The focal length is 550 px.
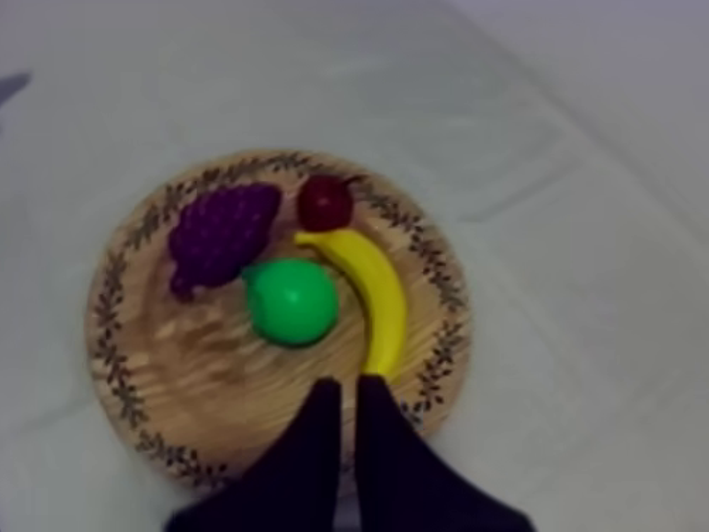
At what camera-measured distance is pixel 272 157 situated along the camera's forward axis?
1.596 ft

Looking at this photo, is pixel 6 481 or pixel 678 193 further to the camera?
pixel 678 193

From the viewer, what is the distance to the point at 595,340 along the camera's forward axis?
444 millimetres

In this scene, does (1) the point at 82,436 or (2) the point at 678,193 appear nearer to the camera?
(1) the point at 82,436

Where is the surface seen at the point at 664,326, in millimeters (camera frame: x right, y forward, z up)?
(292, 458, -57)

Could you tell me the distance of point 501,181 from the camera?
0.511 meters

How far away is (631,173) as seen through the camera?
0.540 m

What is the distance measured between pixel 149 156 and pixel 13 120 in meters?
0.178

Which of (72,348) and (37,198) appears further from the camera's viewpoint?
(37,198)

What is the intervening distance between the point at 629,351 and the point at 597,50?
31.6 cm

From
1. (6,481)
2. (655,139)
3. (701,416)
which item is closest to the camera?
(6,481)

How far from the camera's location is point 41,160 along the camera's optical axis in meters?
0.466

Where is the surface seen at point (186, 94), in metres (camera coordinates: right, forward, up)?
(-0.171, 0.520, 0.174)

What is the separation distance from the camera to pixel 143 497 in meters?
0.347

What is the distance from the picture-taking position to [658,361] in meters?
0.441

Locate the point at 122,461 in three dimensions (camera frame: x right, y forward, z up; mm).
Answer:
(-169, 356, -142)

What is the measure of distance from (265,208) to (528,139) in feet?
0.941

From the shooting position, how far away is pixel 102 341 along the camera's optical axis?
0.391m

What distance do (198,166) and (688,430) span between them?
0.504 metres

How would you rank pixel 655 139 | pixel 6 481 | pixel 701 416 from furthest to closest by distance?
pixel 655 139 > pixel 701 416 > pixel 6 481

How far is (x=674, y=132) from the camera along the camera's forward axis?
48.3 centimetres

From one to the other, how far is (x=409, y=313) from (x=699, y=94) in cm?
35.5

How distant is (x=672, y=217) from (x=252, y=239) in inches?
17.08
